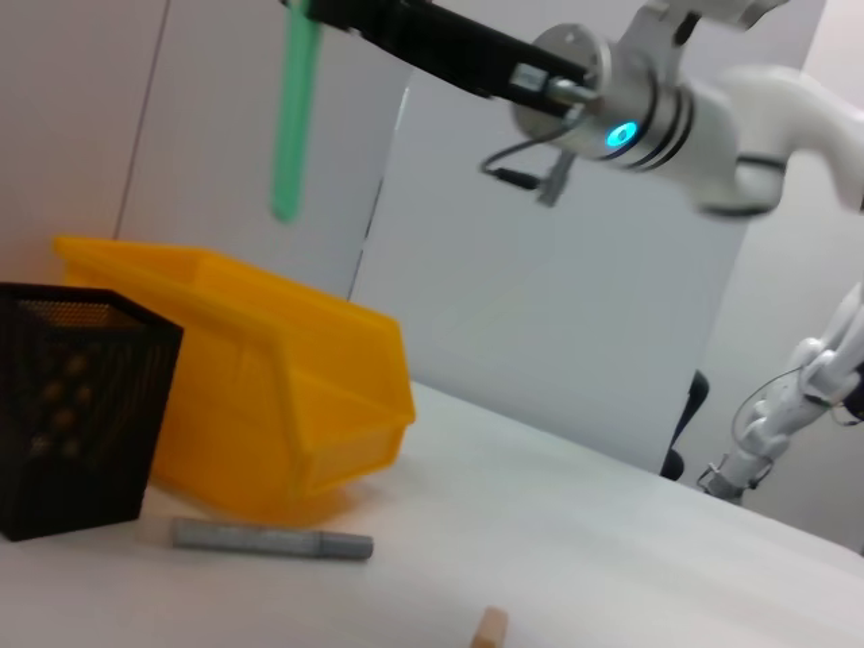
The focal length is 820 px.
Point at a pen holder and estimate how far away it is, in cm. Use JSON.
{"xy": [74, 407], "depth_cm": 39.9}
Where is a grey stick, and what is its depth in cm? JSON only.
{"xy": [272, 542], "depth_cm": 45.1}
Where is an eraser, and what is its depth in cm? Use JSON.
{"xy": [489, 628], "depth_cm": 42.9}
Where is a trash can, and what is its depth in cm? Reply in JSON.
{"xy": [272, 392], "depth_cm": 46.0}
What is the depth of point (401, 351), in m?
0.576
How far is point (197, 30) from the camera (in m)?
0.612
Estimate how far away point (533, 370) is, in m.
0.931
